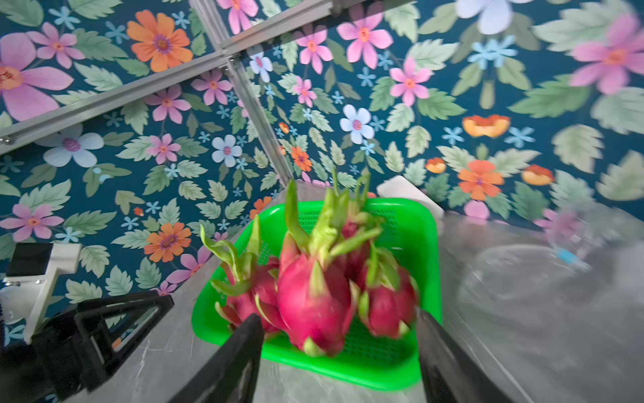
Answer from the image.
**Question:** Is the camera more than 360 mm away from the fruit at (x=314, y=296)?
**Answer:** no

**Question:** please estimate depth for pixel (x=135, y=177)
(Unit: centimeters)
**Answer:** about 51.6 cm

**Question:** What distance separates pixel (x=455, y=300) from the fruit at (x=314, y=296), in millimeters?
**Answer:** about 252 mm

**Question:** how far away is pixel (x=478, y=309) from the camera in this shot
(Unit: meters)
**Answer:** about 0.336 m

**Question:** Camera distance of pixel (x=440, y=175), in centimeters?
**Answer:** about 46.1 cm

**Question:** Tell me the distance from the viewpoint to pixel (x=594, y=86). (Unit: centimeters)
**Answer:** about 27.1 cm

